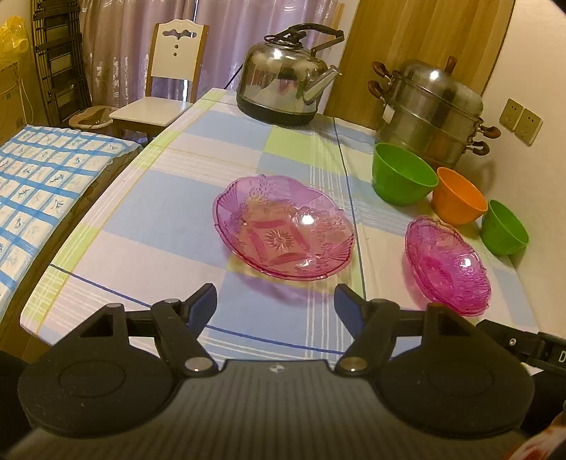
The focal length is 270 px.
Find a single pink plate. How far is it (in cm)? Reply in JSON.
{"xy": [283, 234], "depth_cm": 35.8}
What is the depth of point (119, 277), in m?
0.249
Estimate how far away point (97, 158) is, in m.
0.792
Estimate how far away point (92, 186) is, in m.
0.724
